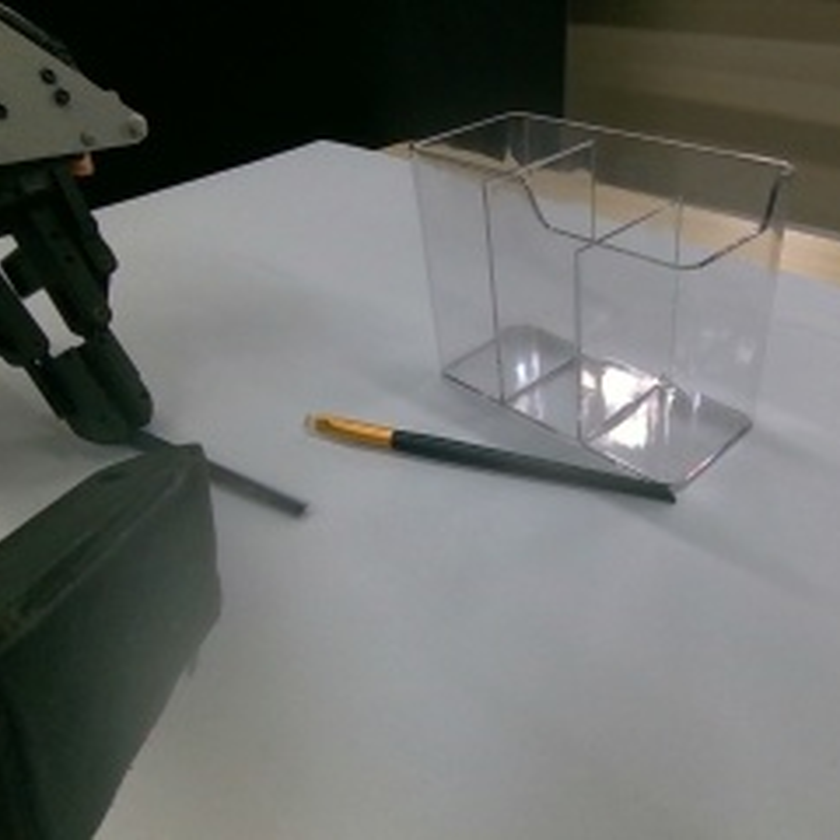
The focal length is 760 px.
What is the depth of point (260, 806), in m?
0.185
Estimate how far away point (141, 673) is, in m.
0.072
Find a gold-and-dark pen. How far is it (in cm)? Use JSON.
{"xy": [435, 446], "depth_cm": 28.9}
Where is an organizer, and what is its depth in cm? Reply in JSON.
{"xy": [561, 344], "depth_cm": 27.0}
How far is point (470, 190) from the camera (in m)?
0.267
